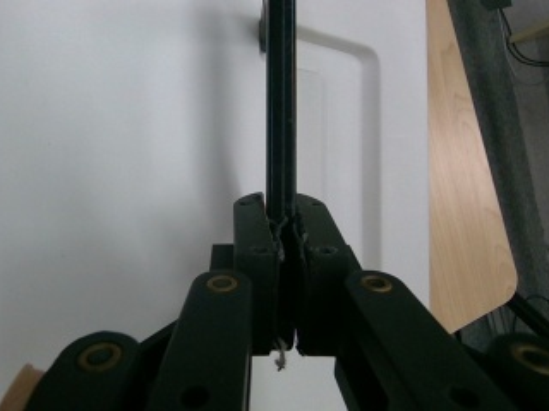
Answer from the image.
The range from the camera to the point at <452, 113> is 387 mm.
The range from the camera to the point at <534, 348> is 63 mm.
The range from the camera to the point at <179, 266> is 170 mm.
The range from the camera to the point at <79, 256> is 145 mm.
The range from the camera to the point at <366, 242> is 223 mm.
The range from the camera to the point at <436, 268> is 378 mm.
